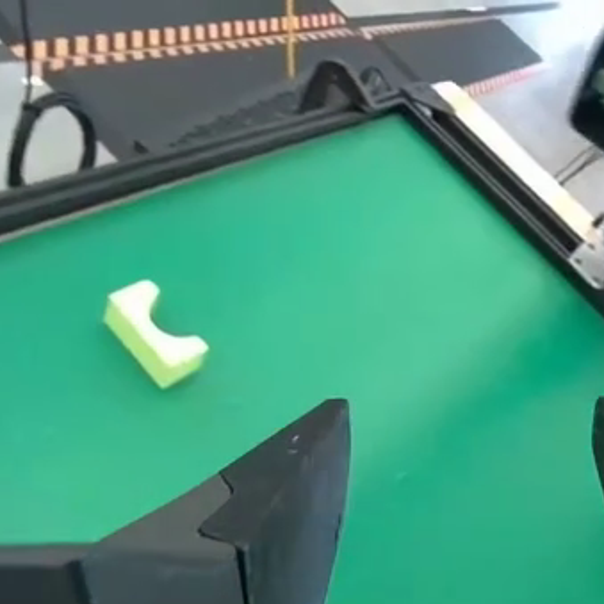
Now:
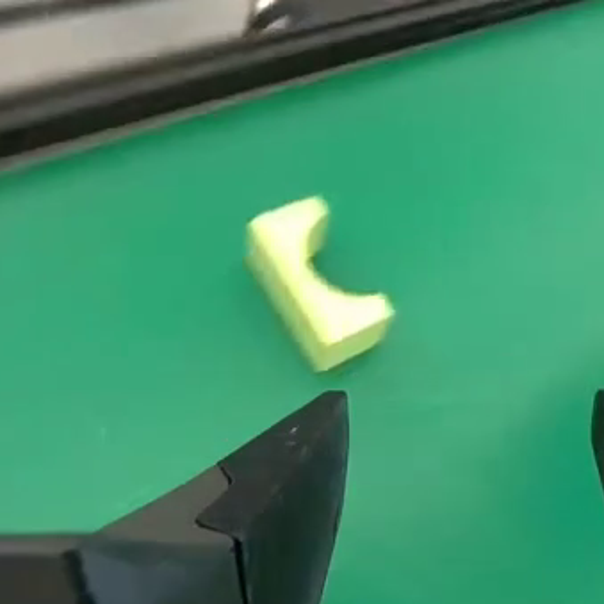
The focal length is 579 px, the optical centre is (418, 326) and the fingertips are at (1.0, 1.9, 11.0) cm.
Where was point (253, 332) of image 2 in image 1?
[113, 366]
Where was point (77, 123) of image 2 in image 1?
out of view
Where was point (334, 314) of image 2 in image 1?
[170, 349]
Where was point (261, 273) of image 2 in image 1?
[117, 328]
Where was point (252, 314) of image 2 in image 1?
[111, 354]
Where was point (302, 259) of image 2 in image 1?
[146, 317]
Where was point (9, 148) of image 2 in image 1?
out of view
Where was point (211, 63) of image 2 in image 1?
[58, 193]
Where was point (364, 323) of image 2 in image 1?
[190, 354]
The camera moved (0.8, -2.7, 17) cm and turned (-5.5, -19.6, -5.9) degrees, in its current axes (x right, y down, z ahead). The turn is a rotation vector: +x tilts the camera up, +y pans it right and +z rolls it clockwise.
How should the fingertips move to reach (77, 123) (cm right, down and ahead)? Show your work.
Same point in image 1: out of view, so can't triangulate
Estimated depth ≈ 25.1 cm
Right of the camera ≈ -14.9 cm
Down from the camera ≈ -8.9 cm
Offset = (right, down, depth) − fingertips = (-14.9, -8.9, 25.1) − (1.0, 1.9, 11.0) = (-15.9, -10.8, 14.1) cm
Between the fingers? no
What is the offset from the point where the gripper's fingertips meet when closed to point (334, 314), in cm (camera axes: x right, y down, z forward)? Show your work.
Same point in image 1: (170, 349)
Lens distortion: small
Without the rotation = (170, 349) rotated by (5.5, 19.6, 5.9) degrees = (383, 279)
Disparity in x = 383 − 334 = 49 px
Pixels from centre = 383 − 418 = -35 px
Depth = (focal length × move right − pixels from centre × move ahead) ÷ disparity = (579 × 0.8 − (-35) × 17) ÷ 49 = (463.2 − (-595)) ÷ 49 = 1058.2 ÷ 49 = 21.6 cm
Right of the camera = (x − centre x) × depth ÷ focal length = (334 − 418) × 21.6 ÷ 579 = -3.1 cm
Down from the camera = (y − centre y) × depth ÷ focal length = (314 − 326) × 21.6 ÷ 579 = -0.4 cm
Offset = (right, down, depth) − fingertips = (-3.1, -0.4, 21.6) − (1.0, 1.9, 11.0) = (-4.1, -2.3, 10.6) cm
Between the fingers? no
